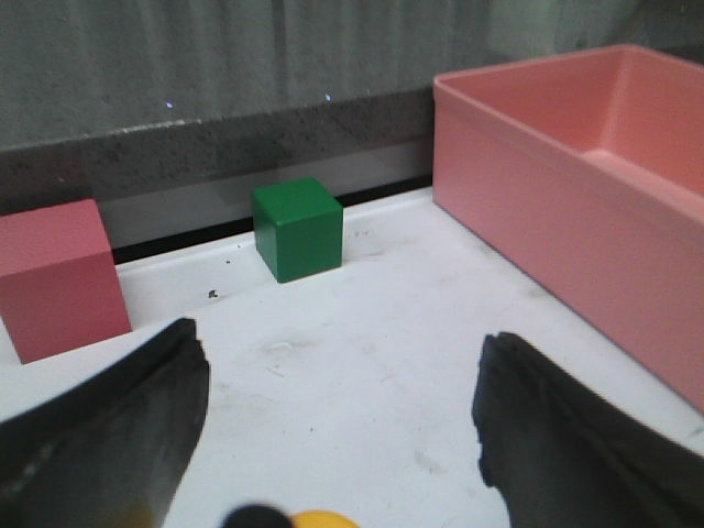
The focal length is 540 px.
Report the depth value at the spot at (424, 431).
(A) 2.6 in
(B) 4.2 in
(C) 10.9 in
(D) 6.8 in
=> C
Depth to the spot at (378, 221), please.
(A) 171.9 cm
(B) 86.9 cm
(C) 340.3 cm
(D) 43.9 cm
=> D
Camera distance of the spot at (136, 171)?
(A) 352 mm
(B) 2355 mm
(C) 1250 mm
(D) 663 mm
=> A
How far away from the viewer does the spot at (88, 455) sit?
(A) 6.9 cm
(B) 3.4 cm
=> A
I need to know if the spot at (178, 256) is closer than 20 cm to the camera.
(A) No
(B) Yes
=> A
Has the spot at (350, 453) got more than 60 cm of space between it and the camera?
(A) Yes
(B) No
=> B
